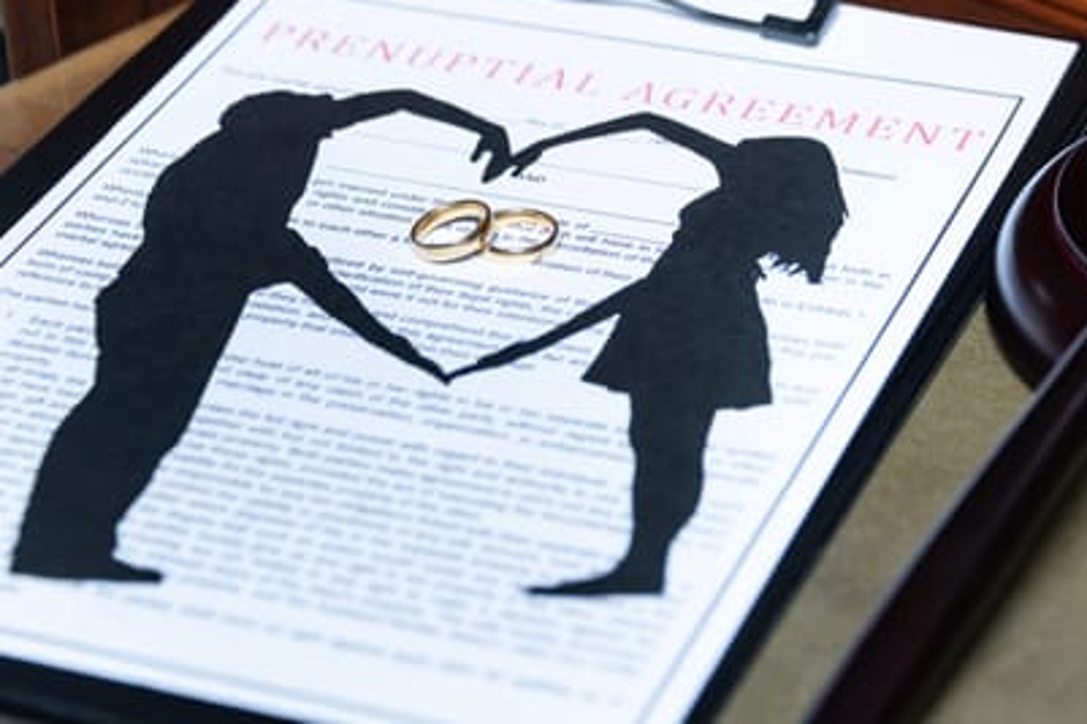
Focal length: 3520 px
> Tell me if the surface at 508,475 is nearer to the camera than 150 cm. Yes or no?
Yes.
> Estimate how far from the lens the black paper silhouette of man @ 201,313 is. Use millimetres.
Approx. 842 mm.
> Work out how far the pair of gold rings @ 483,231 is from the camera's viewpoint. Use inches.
Approx. 34.1 in.
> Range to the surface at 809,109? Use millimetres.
Approx. 911 mm.
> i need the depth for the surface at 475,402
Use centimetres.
Approx. 80.8 cm.
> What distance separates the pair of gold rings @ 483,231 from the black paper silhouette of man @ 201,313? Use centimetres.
Approx. 7.3 cm.
